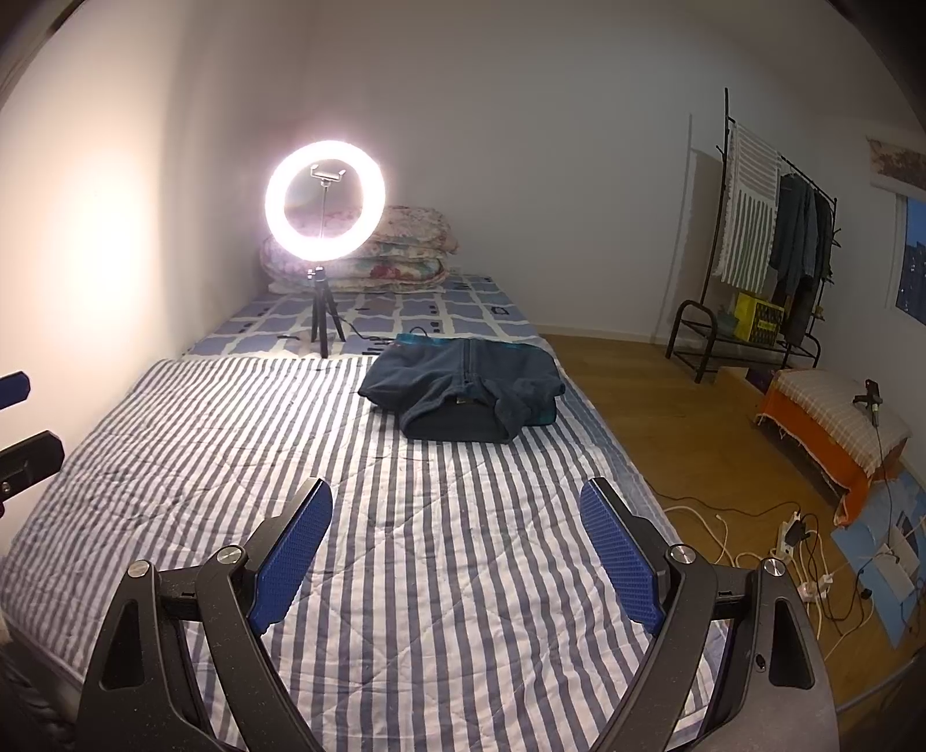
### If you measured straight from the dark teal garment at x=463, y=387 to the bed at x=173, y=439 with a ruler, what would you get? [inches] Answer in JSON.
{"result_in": 18.3}

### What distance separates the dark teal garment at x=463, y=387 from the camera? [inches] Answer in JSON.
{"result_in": 20.3}

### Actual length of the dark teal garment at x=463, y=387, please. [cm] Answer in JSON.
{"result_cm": 30.3}

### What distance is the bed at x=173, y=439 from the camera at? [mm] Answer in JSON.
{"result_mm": 420}

